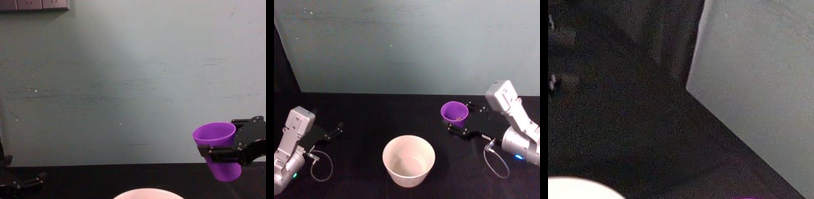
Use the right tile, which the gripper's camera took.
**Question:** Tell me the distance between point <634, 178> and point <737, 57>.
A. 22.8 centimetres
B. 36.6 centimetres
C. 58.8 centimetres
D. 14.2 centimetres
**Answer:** C

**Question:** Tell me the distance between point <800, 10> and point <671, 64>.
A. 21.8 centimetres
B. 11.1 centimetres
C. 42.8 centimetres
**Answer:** C

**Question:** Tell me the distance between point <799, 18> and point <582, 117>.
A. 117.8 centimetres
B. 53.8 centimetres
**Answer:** B

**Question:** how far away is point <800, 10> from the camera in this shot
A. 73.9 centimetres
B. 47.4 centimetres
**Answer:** A

